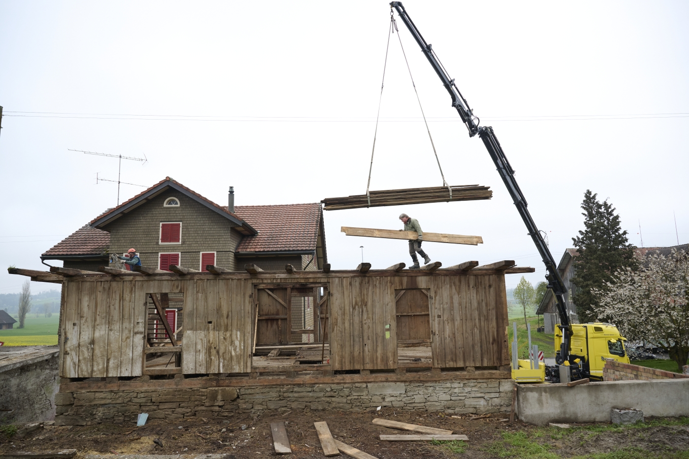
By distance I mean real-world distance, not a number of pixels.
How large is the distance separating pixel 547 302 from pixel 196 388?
36493mm

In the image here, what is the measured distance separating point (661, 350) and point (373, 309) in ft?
71.4

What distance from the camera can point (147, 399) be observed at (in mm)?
10523

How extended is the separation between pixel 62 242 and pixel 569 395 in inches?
864

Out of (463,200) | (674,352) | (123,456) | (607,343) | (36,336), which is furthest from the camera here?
(36,336)

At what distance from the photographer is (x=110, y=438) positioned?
9383 mm

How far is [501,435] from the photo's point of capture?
9.24m

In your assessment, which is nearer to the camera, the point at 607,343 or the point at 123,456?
the point at 123,456

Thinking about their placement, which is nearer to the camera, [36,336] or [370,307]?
[370,307]

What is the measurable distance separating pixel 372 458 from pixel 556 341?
1112cm

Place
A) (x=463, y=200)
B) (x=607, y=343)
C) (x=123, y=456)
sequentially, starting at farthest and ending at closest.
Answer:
(x=607, y=343) > (x=463, y=200) > (x=123, y=456)

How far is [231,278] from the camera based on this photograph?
1097 centimetres

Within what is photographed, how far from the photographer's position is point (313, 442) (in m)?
8.83

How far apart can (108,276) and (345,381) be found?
6.63 m

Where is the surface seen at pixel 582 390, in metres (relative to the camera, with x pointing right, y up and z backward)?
(5.68, -3.84, -10.12)

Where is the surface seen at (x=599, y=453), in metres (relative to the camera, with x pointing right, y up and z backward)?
(4.85, -4.27, -8.05)

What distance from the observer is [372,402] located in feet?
35.0

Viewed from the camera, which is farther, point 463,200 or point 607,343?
point 607,343

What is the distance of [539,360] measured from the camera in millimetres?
14969

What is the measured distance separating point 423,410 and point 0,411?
1409cm

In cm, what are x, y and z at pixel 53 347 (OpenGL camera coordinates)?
(-1415, -573, -2062)

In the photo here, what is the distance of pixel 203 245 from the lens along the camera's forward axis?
1930cm

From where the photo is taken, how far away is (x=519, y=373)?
13711mm
